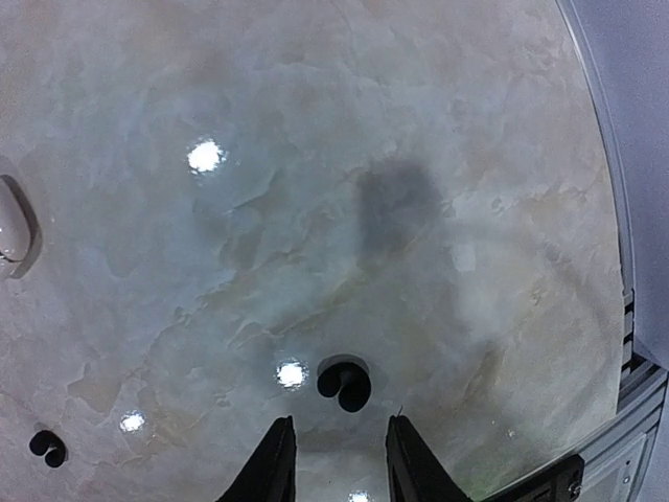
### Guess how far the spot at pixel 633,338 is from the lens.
22.4 cm

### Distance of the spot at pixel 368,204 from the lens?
15.9 cm

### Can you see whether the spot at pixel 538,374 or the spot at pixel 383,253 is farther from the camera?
the spot at pixel 538,374

